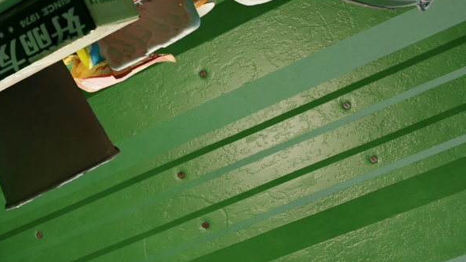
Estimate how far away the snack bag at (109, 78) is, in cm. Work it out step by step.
Endpoints: (65, 62), (176, 60)
Actual size: about 20.0 cm
Apparent size = sqrt((176 - 65)^2 + (62 - 60)^2) = 111 px
Focal length: about 730 px
Depth = focal length * actual size / apparent size = 730 * 20.0 / 111 = 131.5 cm
